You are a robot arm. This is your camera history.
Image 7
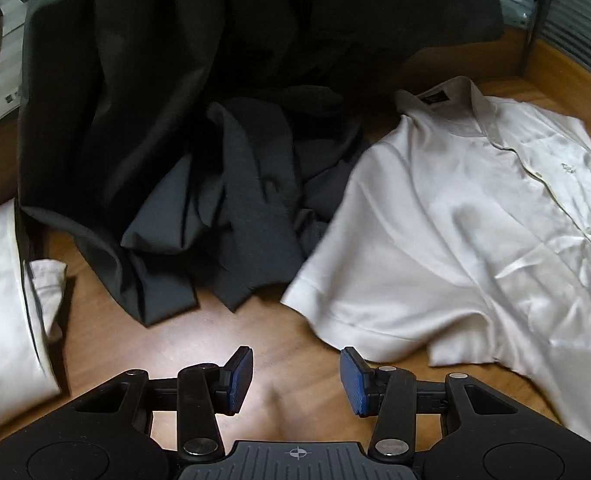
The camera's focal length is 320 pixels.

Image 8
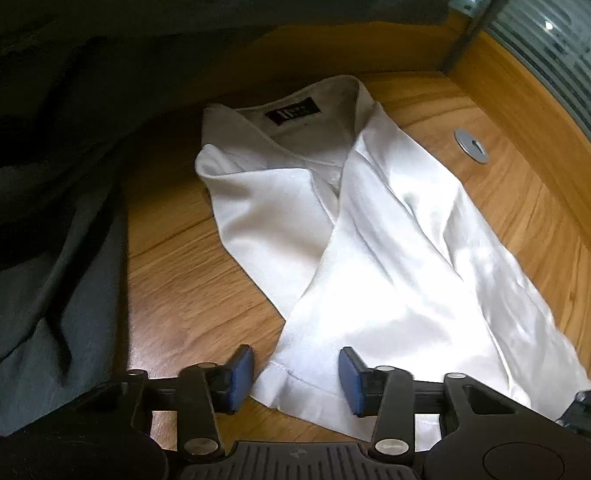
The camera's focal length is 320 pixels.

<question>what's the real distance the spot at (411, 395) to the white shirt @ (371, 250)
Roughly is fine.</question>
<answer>5in</answer>
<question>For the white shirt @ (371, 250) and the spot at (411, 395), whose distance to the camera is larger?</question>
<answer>the white shirt @ (371, 250)</answer>
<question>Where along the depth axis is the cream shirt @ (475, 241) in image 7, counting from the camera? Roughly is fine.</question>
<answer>11in</answer>
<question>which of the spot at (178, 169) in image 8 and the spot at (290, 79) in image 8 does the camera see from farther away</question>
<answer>the spot at (290, 79) in image 8</answer>
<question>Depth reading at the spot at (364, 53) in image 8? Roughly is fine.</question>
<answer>13in</answer>
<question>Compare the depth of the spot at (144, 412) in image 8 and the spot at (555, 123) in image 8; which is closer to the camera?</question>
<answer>the spot at (144, 412) in image 8</answer>
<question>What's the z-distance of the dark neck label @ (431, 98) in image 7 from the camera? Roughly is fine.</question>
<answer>17in</answer>
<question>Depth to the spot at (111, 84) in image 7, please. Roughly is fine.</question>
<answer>7in</answer>
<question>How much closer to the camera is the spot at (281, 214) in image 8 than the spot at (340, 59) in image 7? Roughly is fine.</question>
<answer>4in</answer>
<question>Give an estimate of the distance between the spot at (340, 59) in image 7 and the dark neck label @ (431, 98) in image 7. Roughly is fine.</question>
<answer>8in</answer>
